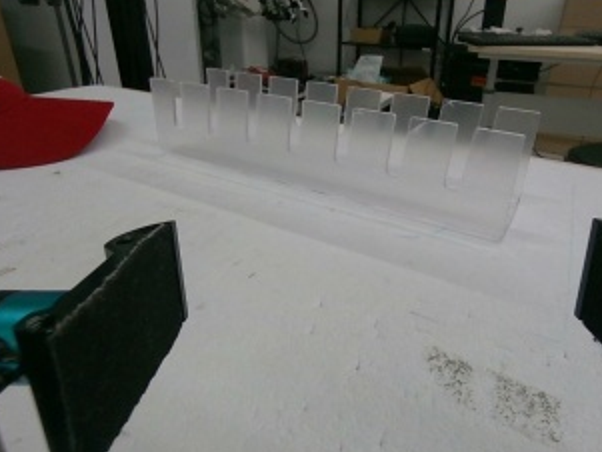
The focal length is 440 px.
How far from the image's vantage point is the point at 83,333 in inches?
2.47

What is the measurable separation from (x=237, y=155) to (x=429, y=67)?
2873 mm

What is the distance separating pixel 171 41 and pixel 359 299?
2229mm

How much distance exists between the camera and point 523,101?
5.481ft

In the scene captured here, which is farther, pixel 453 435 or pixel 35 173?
pixel 35 173

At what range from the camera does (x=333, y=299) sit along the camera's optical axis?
0.211 m

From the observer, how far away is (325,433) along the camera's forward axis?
0.147m

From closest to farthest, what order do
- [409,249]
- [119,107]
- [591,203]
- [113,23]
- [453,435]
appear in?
[453,435], [409,249], [591,203], [119,107], [113,23]

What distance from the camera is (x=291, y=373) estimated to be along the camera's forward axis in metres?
0.171

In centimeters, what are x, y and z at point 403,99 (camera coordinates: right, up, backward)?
(7.6, 9.4, -31.6)

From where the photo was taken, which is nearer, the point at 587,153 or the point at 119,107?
the point at 119,107

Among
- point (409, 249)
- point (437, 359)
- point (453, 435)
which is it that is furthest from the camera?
point (409, 249)

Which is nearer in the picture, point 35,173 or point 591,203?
point 591,203

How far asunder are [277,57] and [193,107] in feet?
11.472

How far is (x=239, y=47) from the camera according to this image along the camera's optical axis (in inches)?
121.86

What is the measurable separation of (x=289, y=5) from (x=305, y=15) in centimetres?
12.9

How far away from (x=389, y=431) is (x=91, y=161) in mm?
338

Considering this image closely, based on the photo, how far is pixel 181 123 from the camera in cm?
37.4

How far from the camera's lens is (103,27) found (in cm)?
136.1

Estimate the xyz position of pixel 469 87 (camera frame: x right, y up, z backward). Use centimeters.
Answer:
(97.8, 80.9, -244.6)

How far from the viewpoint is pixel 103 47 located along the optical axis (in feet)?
4.574

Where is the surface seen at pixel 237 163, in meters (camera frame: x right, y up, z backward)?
(-0.051, 0.051, -0.354)
